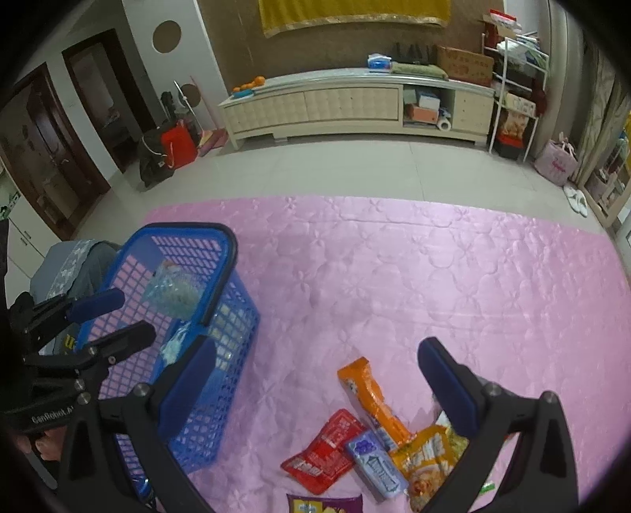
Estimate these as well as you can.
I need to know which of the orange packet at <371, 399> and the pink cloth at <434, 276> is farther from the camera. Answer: The pink cloth.
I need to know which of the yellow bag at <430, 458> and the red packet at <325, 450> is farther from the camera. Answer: The red packet.
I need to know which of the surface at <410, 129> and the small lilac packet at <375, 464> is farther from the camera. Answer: The surface at <410, 129>.
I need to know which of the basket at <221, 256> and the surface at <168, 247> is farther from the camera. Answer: The surface at <168, 247>.
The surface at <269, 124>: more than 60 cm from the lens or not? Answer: Yes.
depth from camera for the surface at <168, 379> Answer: Around 6.7 cm.
